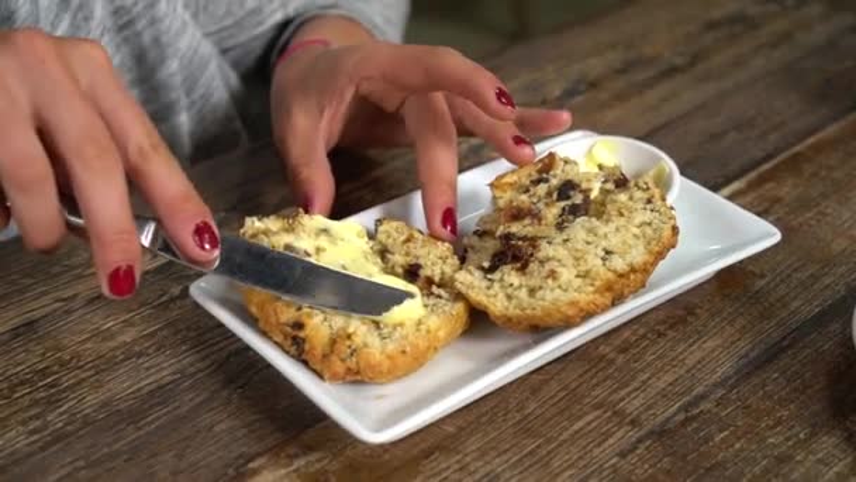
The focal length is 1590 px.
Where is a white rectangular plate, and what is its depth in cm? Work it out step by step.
Location: (490, 343)
Opposite edges: (287, 377), (773, 229)
Size in pixels = √((773 - 287)² + (377 - 229)²) = 508 px
Real size ≈ 19.8 cm
Depth = focal length · real size / size in pixels = 1590 · 19.8 / 508 = 62.0 cm
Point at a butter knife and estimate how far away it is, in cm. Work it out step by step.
Location: (273, 271)
Opposite edges: (65, 214), (411, 296)
Size in pixels = √((411 - 65)² + (296 - 214)²) = 356 px
Real size ≈ 13.9 cm
Depth = focal length · real size / size in pixels = 1590 · 13.9 / 356 = 62.1 cm
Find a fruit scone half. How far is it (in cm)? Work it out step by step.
Location: (362, 334)
Opposite edges: (241, 233), (466, 326)
Size in pixels = √((466 - 241)² + (326 - 233)²) = 243 px
Real size ≈ 9.5 cm
Depth = focal length · real size / size in pixels = 1590 · 9.5 / 243 = 62.2 cm
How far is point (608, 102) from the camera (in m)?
0.864
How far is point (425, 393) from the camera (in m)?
0.597
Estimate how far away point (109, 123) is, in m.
0.620
